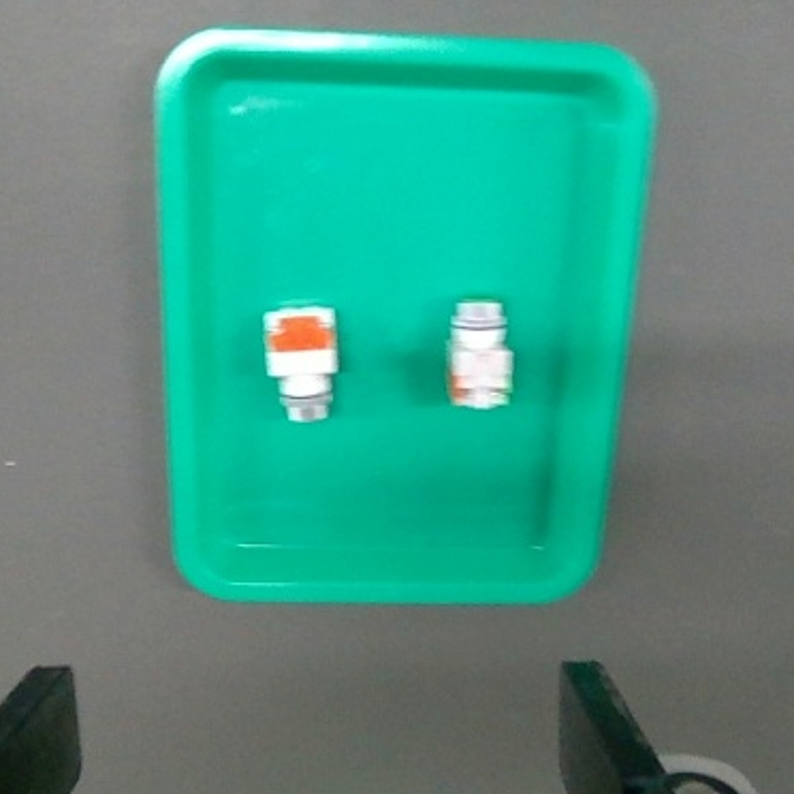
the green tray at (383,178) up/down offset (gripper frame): 16 centimetres up.
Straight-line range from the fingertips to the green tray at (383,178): 36 centimetres.
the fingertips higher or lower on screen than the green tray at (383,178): Lower.
